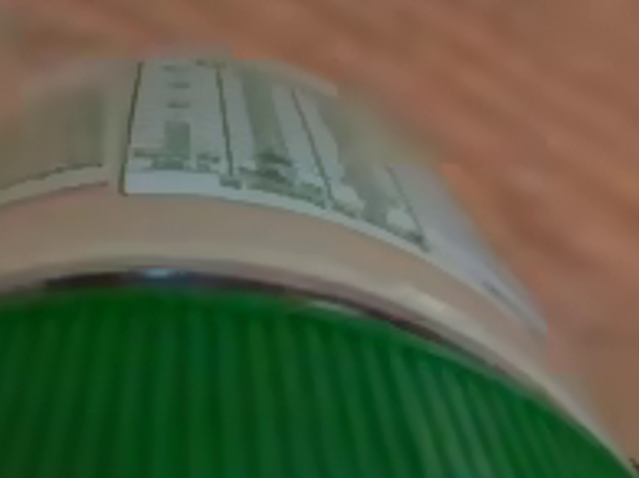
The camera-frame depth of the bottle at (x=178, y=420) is 5.6 cm.
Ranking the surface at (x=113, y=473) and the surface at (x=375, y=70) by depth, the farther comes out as the surface at (x=375, y=70).
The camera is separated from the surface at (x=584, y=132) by 34.0 cm.
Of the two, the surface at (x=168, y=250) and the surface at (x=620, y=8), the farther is the surface at (x=620, y=8).
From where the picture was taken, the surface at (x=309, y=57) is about 30.1 cm away.
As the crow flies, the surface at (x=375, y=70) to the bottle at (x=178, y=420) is 26.1 cm.
